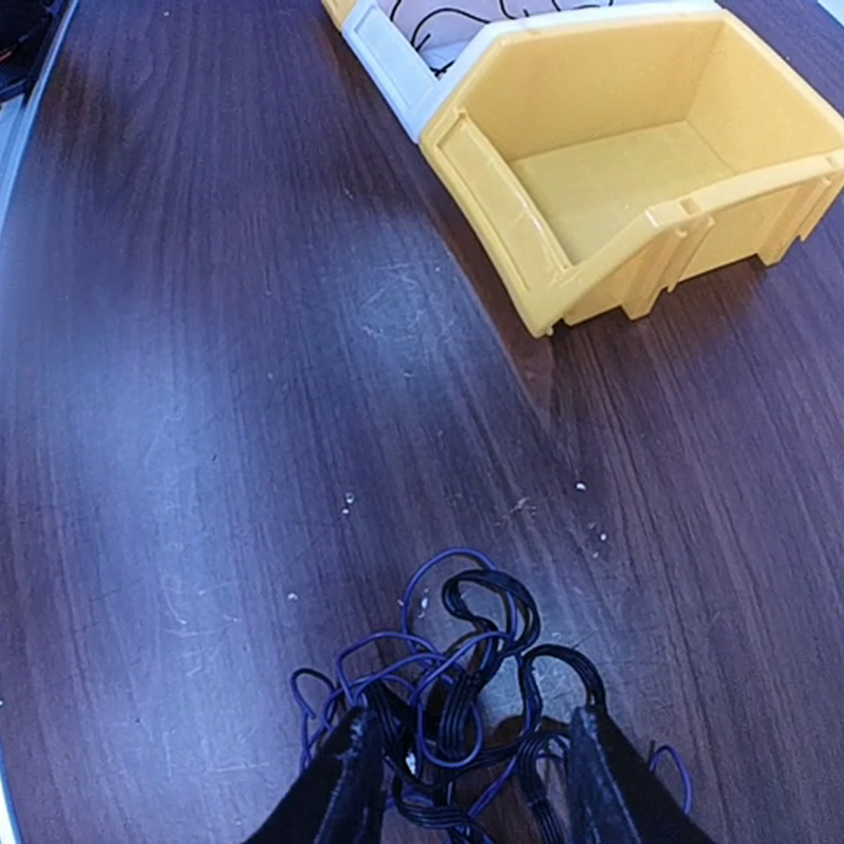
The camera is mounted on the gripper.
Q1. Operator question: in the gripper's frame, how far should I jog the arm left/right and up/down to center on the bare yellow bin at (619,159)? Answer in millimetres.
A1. right 82mm / up 97mm

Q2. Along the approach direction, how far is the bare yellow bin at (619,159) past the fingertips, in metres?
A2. 0.268m

